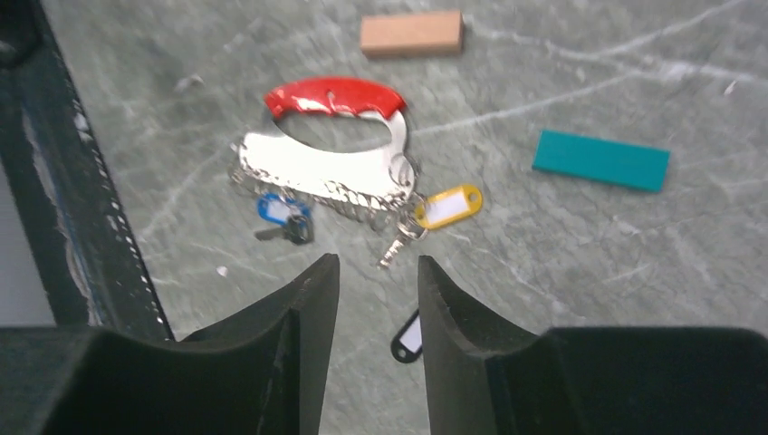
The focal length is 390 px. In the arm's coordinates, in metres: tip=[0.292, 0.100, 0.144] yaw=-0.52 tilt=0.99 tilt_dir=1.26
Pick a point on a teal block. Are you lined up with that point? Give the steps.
Teal block: pixel (619, 163)
Going straight down, the gripper lands at: (441, 258)
Gap right in the picture ≈ 0.114 m
Gap up in the picture ≈ 0.059 m
Picture right, in the arm's axes = (cos(yaw), sin(yaw)) = (cos(-0.52), sin(-0.52)) = (0.868, -0.497)
Picture up, in the arm's axes = (-sin(yaw), cos(yaw)) = (0.497, 0.868)
Move = gap right × picture right + gap up × picture up = 0.114 × (0.868, -0.497) + 0.059 × (0.497, 0.868) = (0.128, -0.005) m
Target = tip + move = (0.292, 0.100) + (0.128, -0.005) = (0.420, 0.095) m
Length of the move = √(0.128² + (-0.005)²) = 0.128 m
Lined up (within 0.02 m)? 0.128 ≥ 0.02, so no
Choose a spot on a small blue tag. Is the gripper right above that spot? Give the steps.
Small blue tag: pixel (275, 207)
Going straight down, the gripper lands at: (441, 258)
Gap right in the picture ≈ -0.136 m
Gap up in the picture ≈ 0.040 m
Picture right, in the arm's axes = (cos(yaw), sin(yaw)) = (cos(-0.52), sin(-0.52)) = (0.868, -0.497)
Picture up, in the arm's axes = (-sin(yaw), cos(yaw)) = (0.497, 0.868)
Move = gap right × picture right + gap up × picture up = -0.136 × (0.868, -0.497) + 0.040 × (0.497, 0.868) = (-0.098, 0.102) m
Target = tip + move = (0.292, 0.100) + (-0.098, 0.102) = (0.194, 0.202) m
Length of the move = √((-0.098)² + 0.102²) = 0.141 m
Lined up (within 0.02 m)? 0.141 ≥ 0.02, so no
